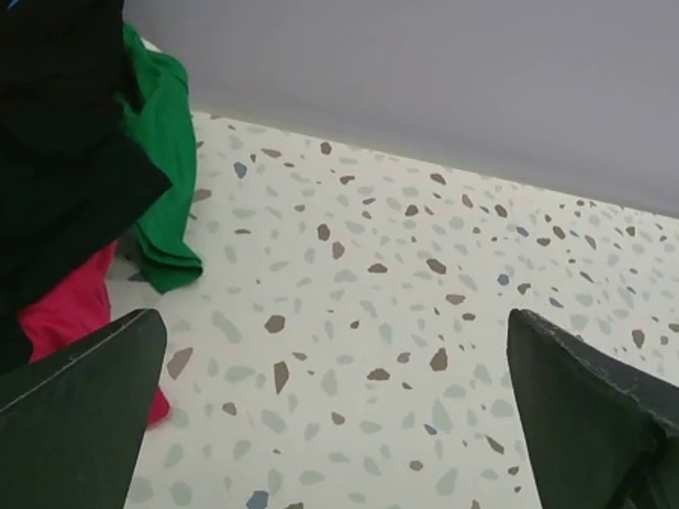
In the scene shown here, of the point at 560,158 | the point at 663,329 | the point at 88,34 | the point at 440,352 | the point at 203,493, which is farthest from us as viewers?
the point at 560,158

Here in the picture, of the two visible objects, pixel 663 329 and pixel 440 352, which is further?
pixel 663 329

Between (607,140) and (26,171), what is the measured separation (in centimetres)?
60.6

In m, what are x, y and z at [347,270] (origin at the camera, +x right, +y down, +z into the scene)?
(0.008, 0.014, 0.529)

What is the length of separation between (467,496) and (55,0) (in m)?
0.459

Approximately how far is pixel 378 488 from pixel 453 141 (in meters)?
0.409

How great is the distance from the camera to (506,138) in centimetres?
67.7

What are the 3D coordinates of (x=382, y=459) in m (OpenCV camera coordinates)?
(0.031, 0.146, 0.428)

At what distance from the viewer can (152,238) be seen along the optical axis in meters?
0.438

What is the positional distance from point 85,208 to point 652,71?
1.879ft

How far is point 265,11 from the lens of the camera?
1.829 ft

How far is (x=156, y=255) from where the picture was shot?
1.471 feet

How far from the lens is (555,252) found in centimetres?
62.4

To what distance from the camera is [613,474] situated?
0.087 metres

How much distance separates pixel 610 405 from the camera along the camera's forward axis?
0.088 metres

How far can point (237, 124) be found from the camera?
60.9cm

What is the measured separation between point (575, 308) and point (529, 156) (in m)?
0.210

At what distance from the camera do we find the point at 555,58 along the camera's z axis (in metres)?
0.595

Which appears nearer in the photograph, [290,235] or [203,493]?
[203,493]

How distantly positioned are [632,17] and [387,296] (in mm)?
371

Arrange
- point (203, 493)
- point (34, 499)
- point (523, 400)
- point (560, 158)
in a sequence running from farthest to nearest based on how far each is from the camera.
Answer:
point (560, 158), point (203, 493), point (523, 400), point (34, 499)

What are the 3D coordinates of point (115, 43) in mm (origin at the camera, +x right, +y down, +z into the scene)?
(-171, -162, 449)

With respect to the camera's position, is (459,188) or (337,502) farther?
(459,188)
